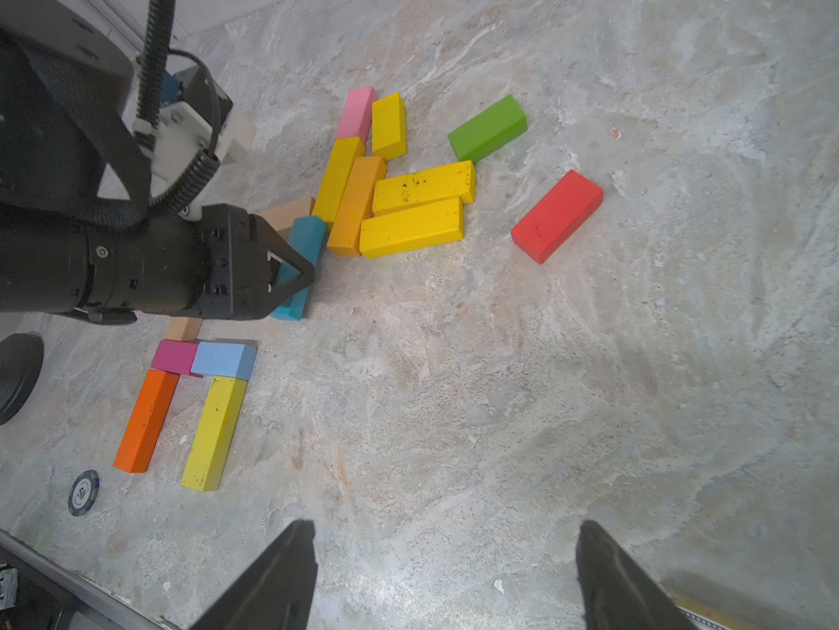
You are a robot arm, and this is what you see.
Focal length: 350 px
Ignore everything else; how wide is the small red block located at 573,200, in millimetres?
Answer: That'd be about 32 millimetres.
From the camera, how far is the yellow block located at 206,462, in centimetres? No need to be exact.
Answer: It's about 29 centimetres away.
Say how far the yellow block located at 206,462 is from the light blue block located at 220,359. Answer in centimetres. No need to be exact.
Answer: Estimated: 8 centimetres.
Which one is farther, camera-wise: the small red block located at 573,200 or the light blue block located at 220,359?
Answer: the light blue block
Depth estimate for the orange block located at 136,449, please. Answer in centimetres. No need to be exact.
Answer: The depth is 33 centimetres.
